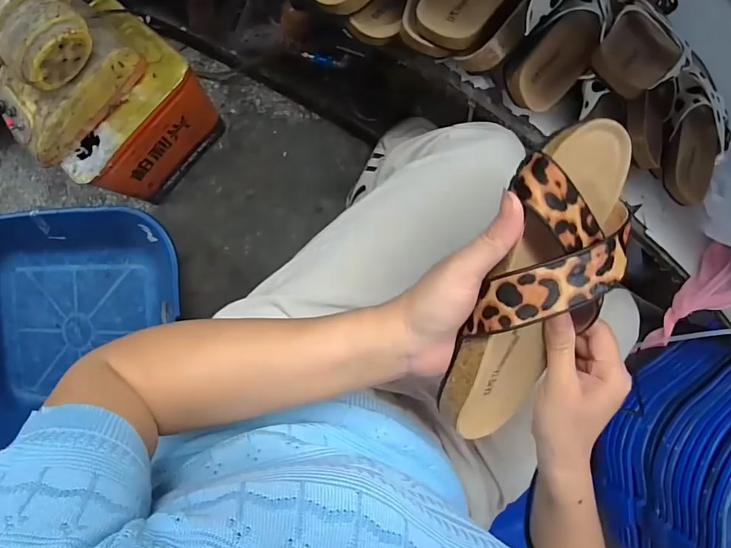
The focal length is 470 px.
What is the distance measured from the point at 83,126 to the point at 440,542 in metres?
0.648

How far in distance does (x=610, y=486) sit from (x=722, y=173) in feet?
2.293

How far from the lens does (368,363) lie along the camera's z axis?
0.292 meters

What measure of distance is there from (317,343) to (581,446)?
20.4cm

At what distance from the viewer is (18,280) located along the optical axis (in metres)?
0.857

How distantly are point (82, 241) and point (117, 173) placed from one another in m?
0.312

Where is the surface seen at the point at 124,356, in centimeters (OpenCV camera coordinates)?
(-16.1, 5.4, 27.9)

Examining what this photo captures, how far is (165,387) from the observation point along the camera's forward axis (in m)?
0.275

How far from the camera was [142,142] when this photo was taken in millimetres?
631

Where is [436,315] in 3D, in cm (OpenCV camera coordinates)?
(4.1, 2.4, 27.1)

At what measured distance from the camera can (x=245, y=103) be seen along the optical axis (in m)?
0.928

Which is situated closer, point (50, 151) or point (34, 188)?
point (50, 151)

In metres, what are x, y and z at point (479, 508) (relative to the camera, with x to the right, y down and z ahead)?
(0.122, 0.245, 0.436)

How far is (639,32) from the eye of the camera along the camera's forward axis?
0.430m

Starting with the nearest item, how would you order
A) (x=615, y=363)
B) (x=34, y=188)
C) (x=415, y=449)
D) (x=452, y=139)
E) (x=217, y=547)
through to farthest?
(x=217, y=547)
(x=615, y=363)
(x=415, y=449)
(x=452, y=139)
(x=34, y=188)

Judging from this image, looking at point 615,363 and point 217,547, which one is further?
point 615,363

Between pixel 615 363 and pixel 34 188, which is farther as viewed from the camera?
pixel 34 188

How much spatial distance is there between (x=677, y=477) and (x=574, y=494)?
0.569m

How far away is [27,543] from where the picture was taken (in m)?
0.115

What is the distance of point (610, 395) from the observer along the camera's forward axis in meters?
0.285

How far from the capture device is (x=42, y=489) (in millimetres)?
147

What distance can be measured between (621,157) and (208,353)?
306 mm

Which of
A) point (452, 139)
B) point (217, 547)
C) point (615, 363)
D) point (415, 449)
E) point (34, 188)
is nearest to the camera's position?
point (217, 547)
